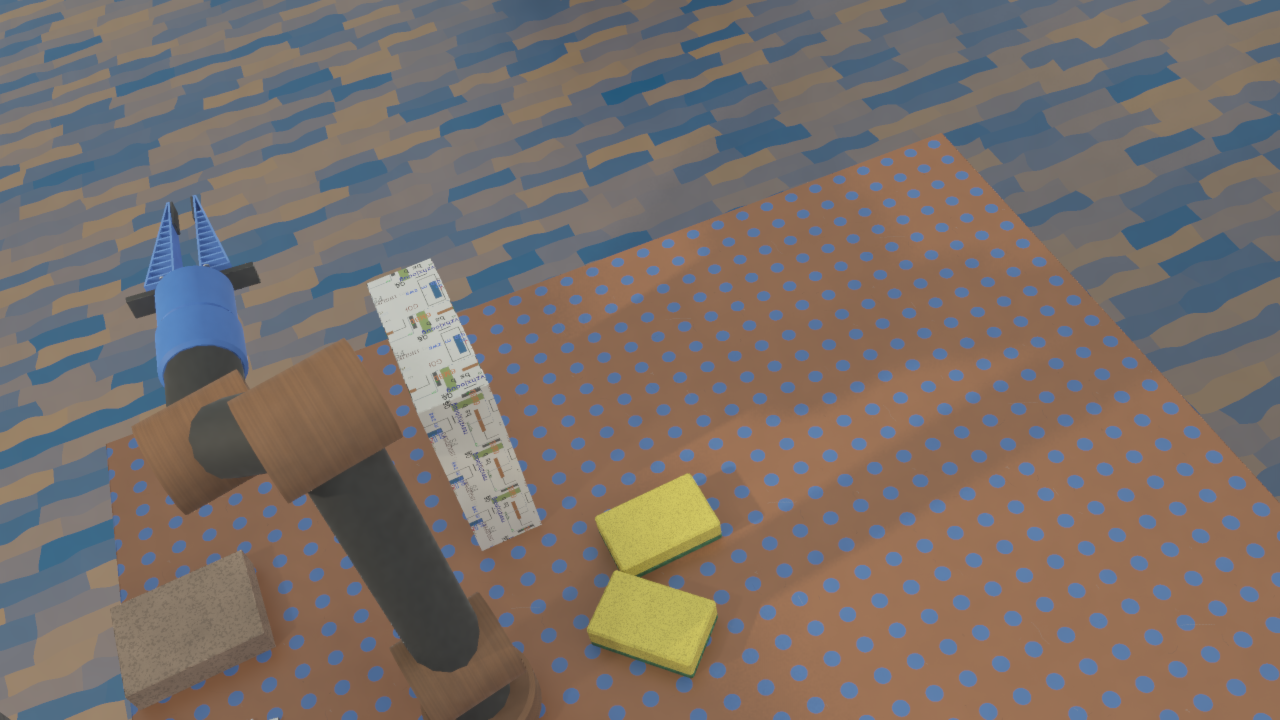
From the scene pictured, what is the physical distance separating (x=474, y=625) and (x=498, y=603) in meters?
0.168

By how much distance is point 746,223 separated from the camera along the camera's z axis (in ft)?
4.218

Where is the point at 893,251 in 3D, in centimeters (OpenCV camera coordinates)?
(26.8, -11.5, 123.0)

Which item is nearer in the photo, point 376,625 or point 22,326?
point 376,625

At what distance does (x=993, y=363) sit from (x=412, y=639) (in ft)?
2.014

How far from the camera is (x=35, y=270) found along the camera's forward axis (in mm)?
2548

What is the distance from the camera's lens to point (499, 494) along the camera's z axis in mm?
1015

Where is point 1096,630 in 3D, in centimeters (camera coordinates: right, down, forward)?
(36.9, 21.9, 94.1)

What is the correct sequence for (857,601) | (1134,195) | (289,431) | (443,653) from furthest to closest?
(1134,195)
(857,601)
(443,653)
(289,431)

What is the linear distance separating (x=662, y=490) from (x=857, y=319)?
0.286 meters

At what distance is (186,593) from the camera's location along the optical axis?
3.424ft

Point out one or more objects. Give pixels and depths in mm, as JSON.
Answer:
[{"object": "box", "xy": [454, 403], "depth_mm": 910}]

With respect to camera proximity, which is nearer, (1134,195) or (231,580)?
(231,580)

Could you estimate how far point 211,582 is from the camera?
104.8cm

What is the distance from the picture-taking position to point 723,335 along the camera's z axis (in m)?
1.189

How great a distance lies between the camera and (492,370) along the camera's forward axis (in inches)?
47.24

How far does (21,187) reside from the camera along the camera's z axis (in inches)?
107.98

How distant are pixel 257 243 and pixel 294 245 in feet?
0.289
